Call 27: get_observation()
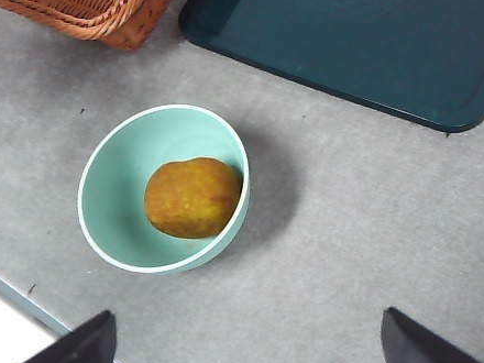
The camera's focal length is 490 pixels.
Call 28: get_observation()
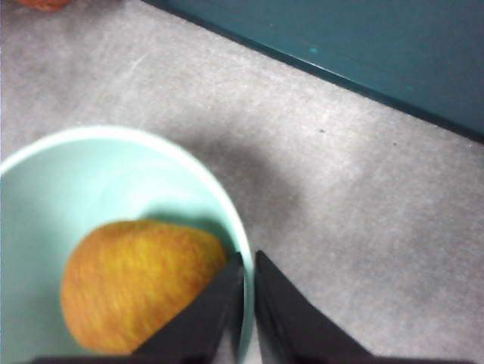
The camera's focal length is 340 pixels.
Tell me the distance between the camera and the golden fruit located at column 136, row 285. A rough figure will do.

~0.12 m.

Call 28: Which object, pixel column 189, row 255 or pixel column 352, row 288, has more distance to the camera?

Pixel column 352, row 288.

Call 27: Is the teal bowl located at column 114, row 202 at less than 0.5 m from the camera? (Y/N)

Y.

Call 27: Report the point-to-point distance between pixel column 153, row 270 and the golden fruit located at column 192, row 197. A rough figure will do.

~0.05 m.

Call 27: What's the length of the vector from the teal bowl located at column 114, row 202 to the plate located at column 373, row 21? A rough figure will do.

~0.24 m.

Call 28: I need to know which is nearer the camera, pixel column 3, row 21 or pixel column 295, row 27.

Pixel column 295, row 27.

